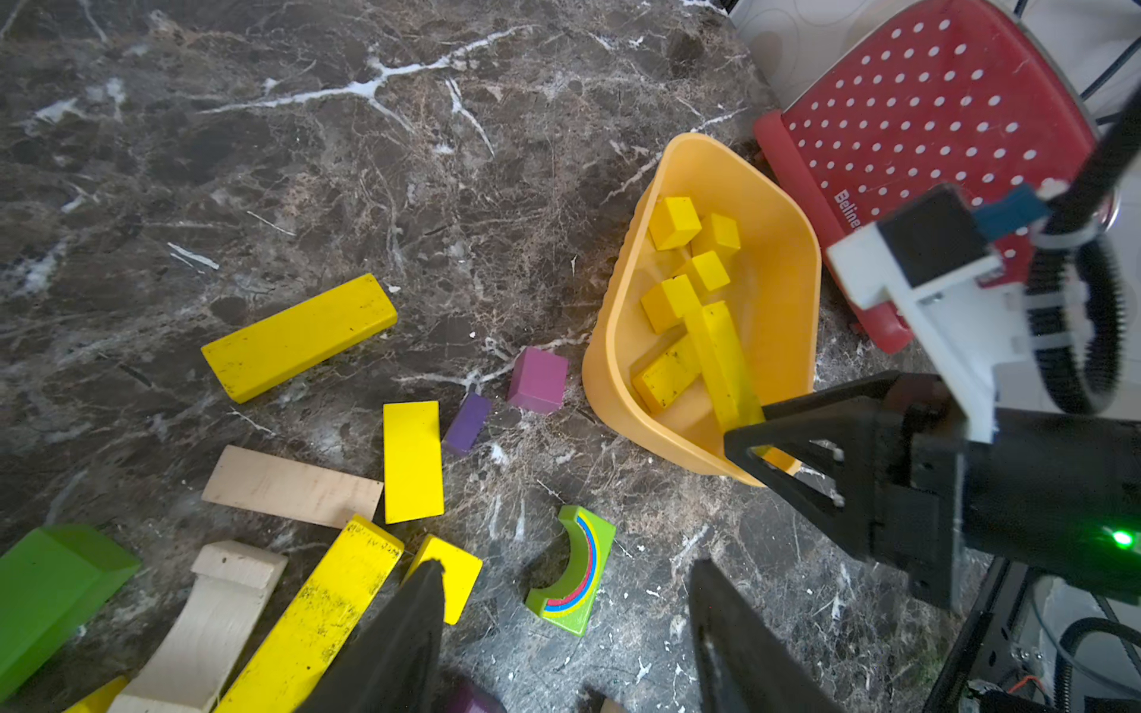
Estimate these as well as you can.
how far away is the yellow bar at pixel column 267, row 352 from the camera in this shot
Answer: 21.0 centimeters
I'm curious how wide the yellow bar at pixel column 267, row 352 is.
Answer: 3.2 centimeters
